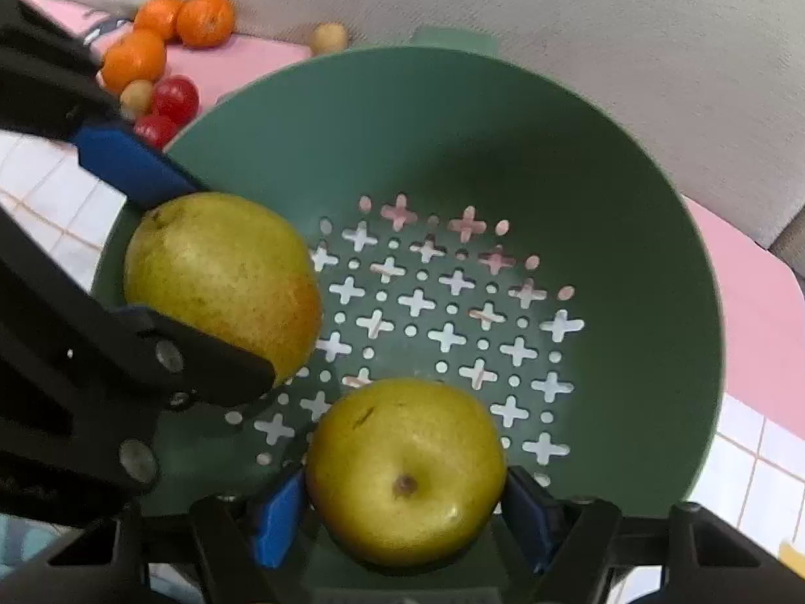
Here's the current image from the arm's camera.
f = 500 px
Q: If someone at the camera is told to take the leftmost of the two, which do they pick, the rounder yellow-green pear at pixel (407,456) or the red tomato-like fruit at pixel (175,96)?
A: The red tomato-like fruit.
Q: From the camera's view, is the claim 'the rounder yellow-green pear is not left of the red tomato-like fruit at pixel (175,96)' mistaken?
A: No.
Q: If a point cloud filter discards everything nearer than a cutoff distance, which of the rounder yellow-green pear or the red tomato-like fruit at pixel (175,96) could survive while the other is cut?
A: The red tomato-like fruit.
